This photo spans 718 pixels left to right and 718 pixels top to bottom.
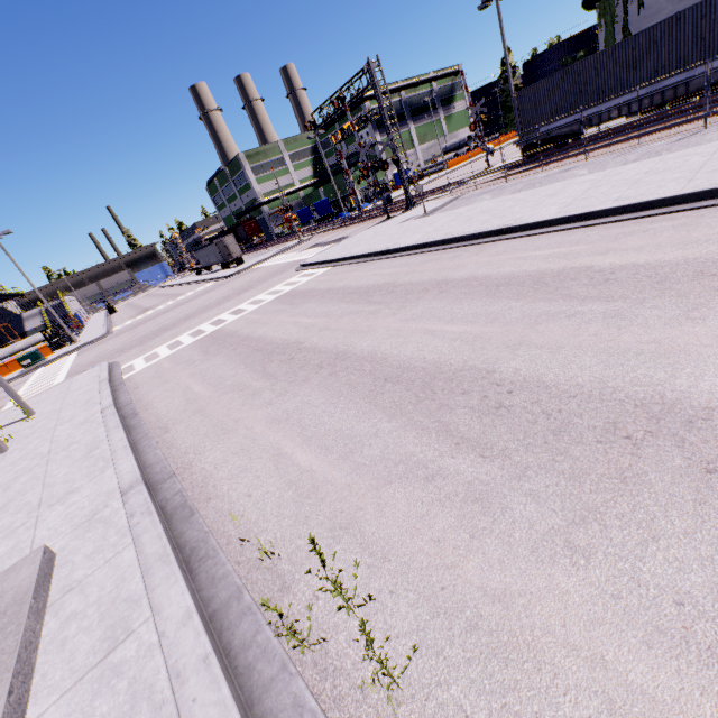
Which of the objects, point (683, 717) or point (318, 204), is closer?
point (683, 717)

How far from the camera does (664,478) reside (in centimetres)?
300

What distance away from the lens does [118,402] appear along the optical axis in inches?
432

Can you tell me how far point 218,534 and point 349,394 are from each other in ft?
9.34

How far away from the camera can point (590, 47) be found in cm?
6662

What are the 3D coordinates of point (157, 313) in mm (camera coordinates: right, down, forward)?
(-17538, -3957, 31266)

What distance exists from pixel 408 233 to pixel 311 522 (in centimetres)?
1518

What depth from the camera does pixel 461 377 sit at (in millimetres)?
5395

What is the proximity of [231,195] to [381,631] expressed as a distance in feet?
271

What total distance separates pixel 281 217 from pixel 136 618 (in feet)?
233

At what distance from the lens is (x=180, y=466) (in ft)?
20.5

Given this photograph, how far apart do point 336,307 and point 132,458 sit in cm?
681

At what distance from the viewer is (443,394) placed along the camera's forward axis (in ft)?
17.0

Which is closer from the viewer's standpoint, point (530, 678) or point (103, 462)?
point (530, 678)

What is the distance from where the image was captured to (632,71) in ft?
58.8

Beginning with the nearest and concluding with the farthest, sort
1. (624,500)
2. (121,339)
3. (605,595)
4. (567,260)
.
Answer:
(605,595) → (624,500) → (567,260) → (121,339)

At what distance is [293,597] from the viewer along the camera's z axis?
3.31 meters

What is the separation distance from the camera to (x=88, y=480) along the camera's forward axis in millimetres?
6469

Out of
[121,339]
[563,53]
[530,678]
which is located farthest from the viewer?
[563,53]

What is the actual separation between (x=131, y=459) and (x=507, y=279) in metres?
8.43

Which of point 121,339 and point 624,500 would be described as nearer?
point 624,500

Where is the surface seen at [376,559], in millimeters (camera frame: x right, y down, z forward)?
(161, 1859, 3332)

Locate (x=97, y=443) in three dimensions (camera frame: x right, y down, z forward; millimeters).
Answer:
(-5803, 1876, 7953)
